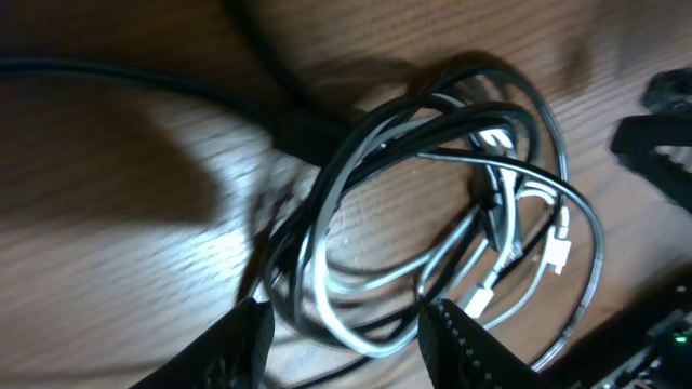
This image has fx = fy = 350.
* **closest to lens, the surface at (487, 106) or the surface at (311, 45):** The surface at (311, 45).
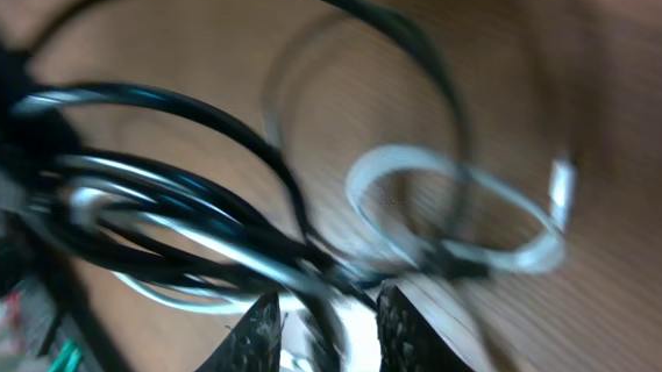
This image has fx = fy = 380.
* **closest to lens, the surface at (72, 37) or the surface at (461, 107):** The surface at (461, 107).
